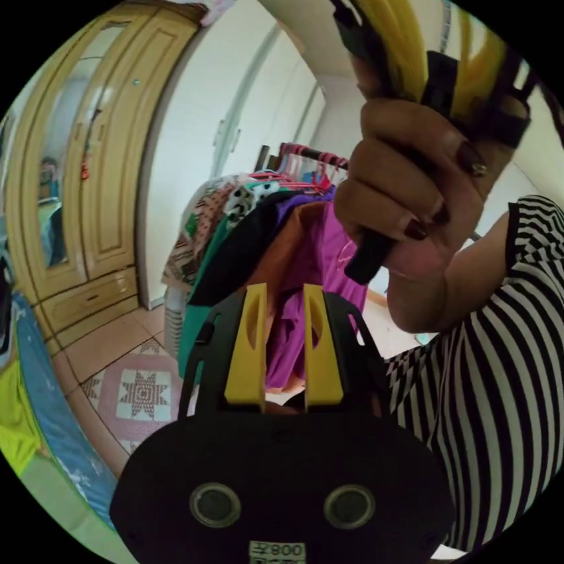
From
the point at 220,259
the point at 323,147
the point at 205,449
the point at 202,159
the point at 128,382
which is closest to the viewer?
the point at 205,449

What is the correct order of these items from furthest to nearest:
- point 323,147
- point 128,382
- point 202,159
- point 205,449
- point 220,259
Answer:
point 323,147 > point 202,159 > point 128,382 > point 220,259 > point 205,449

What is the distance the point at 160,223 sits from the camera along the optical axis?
1.057m

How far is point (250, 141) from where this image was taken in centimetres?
134.0

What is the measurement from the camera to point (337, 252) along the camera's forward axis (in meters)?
0.456

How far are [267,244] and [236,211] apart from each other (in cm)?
11.1

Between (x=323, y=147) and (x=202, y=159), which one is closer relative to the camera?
(x=202, y=159)

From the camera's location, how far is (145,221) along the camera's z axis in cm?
95.8

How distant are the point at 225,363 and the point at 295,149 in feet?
2.322

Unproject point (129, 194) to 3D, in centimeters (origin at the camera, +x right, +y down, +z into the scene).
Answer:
(-92.6, -54.2, 84.4)

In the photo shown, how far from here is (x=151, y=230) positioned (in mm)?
1019

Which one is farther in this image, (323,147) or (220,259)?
(323,147)

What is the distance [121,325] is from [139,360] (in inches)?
14.52

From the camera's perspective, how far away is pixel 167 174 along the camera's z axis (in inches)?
36.45

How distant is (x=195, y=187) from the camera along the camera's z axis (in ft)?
3.774

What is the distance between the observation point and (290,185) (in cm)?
49.3

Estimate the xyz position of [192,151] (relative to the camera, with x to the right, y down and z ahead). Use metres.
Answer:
(-0.591, -0.865, 0.982)

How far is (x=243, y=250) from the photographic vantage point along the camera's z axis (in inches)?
16.91

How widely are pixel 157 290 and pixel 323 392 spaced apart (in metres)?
1.581

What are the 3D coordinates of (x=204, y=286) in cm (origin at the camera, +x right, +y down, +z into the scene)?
(-18.3, 0.9, 42.2)

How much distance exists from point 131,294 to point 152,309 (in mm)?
229
